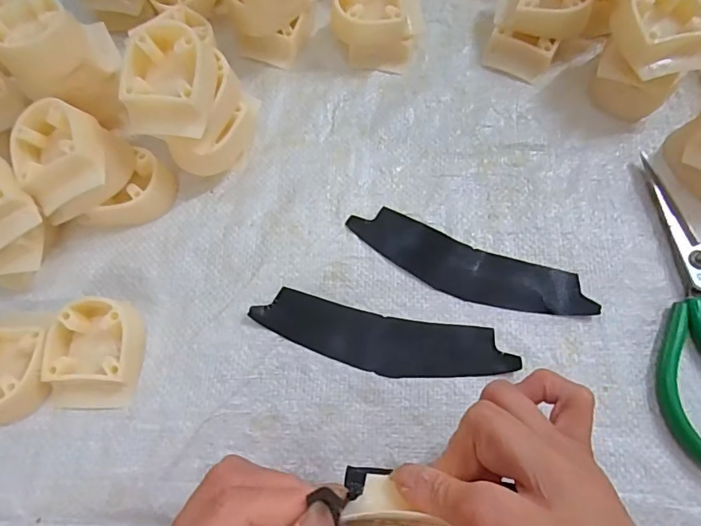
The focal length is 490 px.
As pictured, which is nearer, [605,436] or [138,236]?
[605,436]

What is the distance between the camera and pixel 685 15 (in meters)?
0.304

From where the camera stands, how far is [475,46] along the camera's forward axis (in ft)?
1.187

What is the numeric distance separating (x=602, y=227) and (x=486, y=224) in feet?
0.240

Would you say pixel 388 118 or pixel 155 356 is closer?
pixel 155 356

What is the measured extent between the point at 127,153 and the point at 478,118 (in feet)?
0.770

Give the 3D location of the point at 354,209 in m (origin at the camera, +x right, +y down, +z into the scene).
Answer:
(0.002, -0.035, 0.316)

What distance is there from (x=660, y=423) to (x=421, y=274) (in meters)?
0.154

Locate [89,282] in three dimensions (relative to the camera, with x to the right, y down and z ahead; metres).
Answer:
(-0.164, 0.012, 0.305)

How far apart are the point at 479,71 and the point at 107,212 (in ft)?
0.897

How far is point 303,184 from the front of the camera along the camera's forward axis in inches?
12.67

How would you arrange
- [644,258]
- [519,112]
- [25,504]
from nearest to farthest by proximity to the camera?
[25,504], [644,258], [519,112]

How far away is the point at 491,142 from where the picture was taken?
33.3 centimetres

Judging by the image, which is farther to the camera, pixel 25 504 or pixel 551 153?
pixel 551 153

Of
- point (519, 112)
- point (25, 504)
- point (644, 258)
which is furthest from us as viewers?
point (519, 112)

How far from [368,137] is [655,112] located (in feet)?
0.660

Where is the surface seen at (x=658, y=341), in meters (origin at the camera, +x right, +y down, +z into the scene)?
(0.179, 0.046, 0.284)

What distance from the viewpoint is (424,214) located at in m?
0.315

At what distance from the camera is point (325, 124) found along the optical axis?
340 millimetres

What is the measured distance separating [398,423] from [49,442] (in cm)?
19.5

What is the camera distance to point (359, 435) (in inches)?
10.64

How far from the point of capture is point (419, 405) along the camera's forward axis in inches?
10.87

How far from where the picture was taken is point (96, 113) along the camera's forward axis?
319 mm
